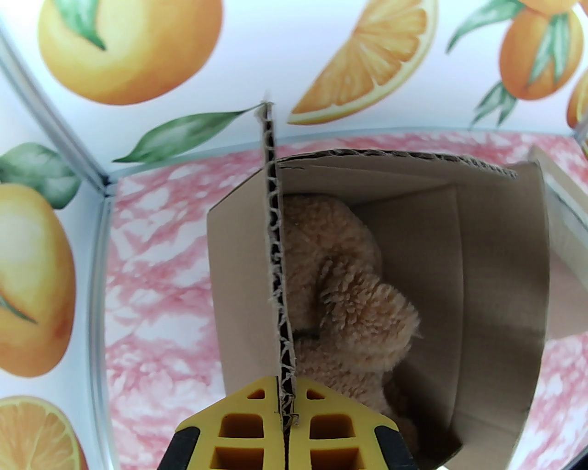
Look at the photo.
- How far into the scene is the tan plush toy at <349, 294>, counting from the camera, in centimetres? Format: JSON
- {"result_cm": 16.4}
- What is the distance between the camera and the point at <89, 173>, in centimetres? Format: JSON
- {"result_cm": 49.0}
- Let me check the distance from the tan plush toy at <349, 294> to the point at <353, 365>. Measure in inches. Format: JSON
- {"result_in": 1.6}
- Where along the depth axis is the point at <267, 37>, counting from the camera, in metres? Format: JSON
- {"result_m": 0.348}
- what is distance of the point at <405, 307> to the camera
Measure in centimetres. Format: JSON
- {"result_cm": 15.9}
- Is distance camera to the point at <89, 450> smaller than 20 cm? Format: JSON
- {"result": false}
